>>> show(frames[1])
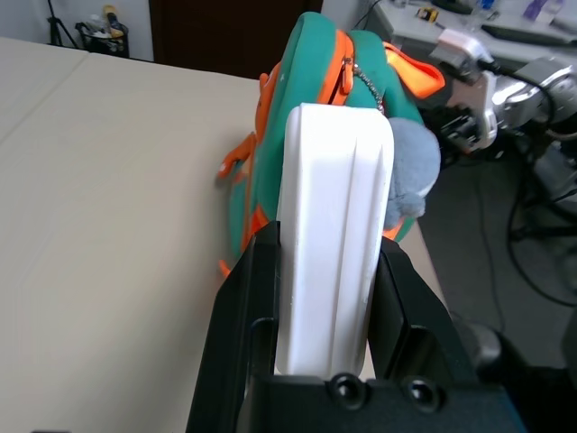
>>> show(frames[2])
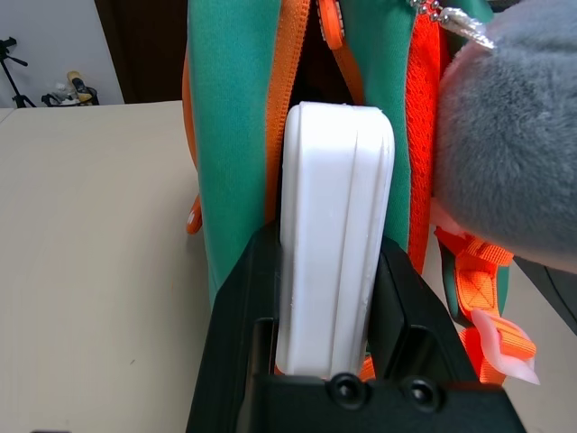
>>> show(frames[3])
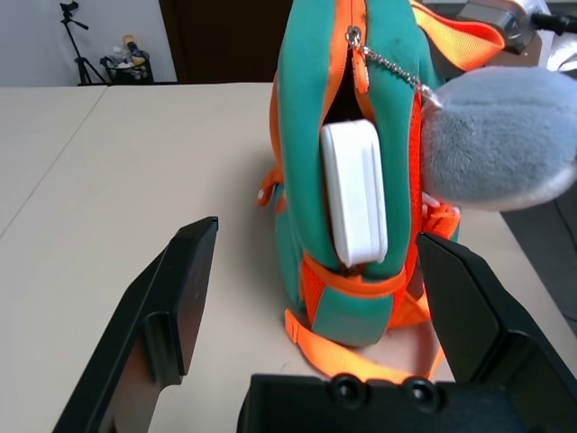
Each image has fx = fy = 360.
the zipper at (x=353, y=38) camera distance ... 7 in
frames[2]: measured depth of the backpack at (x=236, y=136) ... 5 in
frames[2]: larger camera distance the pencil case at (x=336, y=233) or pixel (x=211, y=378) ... the pencil case at (x=336, y=233)
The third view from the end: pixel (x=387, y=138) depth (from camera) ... 4 in
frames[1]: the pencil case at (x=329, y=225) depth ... 4 in
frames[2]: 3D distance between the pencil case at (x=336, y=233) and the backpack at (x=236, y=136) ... 2 in
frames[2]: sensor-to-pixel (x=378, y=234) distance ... 4 in
